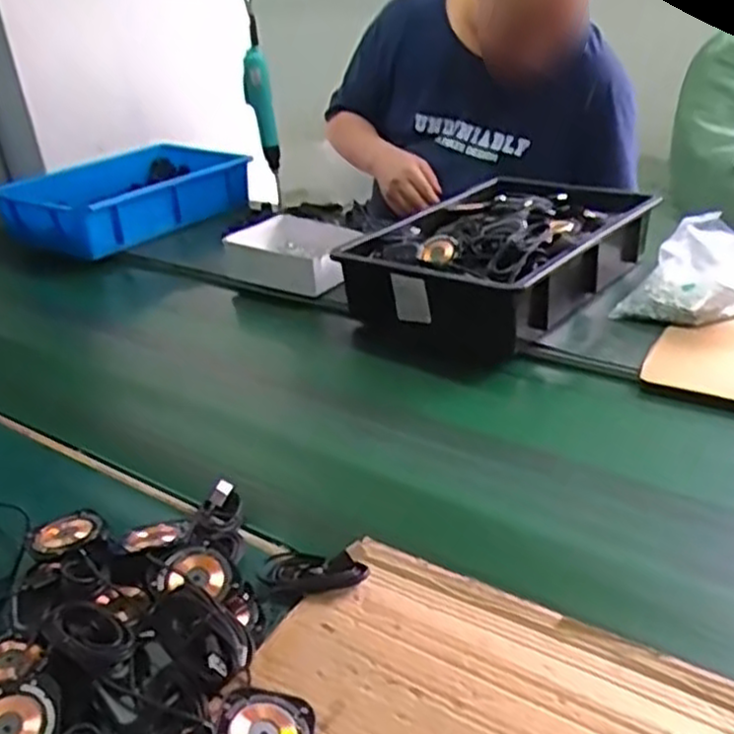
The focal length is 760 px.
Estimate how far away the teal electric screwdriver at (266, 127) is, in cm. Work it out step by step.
Opposite edges: (254, 45), (277, 205)
True size parallel to the image plane ~ 28.7 cm
Size in the image = sqrt((277 - 254)**2 + (205 - 45)**2) = 162 px
Distance = focal length * true size / size in the image = 760 * 28.7 / 162 = 134.6 cm
